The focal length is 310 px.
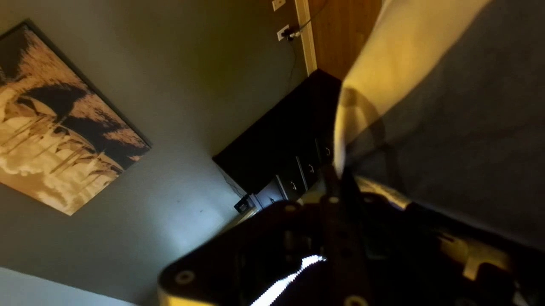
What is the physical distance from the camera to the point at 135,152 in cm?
187.0

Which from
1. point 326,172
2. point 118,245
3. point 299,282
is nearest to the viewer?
point 299,282

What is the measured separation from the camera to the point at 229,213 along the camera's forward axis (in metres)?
2.96

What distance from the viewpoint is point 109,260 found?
2.18m

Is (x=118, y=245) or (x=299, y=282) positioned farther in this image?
(x=118, y=245)

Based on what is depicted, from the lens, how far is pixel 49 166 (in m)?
1.55

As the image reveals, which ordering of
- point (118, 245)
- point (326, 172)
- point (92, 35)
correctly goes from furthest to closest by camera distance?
point (118, 245) → point (92, 35) → point (326, 172)

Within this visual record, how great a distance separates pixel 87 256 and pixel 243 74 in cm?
158.8

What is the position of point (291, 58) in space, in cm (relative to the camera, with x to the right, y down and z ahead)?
(13.5, -76.9, 250.3)

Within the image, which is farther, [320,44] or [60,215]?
[320,44]

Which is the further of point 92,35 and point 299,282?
point 92,35

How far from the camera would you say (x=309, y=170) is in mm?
2564

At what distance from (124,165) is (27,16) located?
34.79 inches

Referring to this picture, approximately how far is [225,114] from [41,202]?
3.937 feet

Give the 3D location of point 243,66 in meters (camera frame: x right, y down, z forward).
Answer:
(-0.219, -0.612, 2.166)

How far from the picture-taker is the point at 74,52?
1.39m

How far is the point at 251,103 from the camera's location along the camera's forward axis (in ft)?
7.95

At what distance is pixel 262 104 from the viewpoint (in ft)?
8.30

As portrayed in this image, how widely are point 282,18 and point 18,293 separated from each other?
2264mm

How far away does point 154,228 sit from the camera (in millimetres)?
2330

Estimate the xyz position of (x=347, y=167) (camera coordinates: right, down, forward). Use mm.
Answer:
(36, 7, 156)

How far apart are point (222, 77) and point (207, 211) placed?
121.1cm

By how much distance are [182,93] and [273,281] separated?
1.93m
